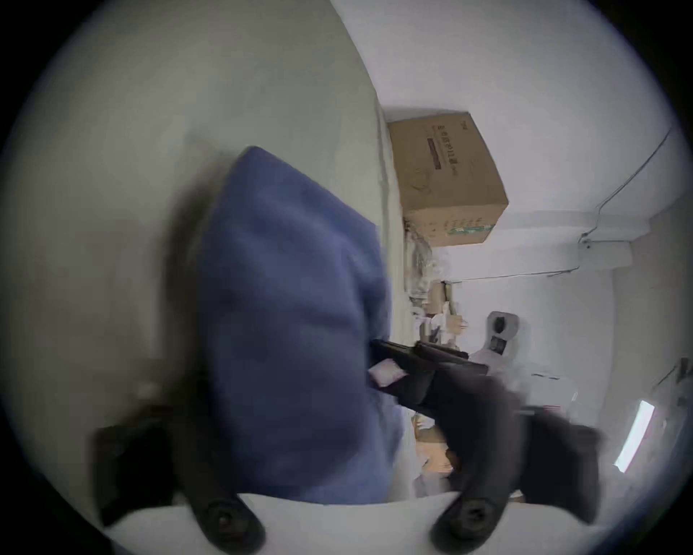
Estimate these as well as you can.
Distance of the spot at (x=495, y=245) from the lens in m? 2.452m
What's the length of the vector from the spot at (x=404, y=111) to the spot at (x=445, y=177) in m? 0.474m
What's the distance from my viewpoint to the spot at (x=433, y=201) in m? 0.779m
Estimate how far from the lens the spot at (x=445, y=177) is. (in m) 0.770m
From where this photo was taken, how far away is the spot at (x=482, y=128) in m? 0.823m
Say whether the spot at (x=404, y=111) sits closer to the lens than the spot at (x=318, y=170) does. no
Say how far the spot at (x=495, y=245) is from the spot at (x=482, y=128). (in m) 2.152m
